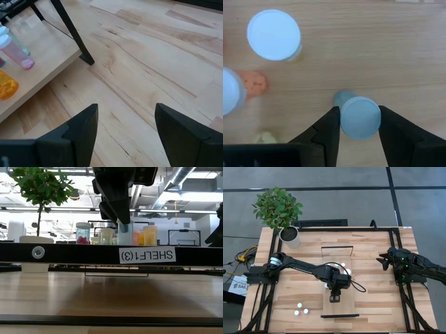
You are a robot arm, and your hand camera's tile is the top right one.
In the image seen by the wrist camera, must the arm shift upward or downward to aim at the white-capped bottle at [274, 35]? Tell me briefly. Up from the camera's view.
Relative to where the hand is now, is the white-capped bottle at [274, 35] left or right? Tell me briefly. Confirmed: left.
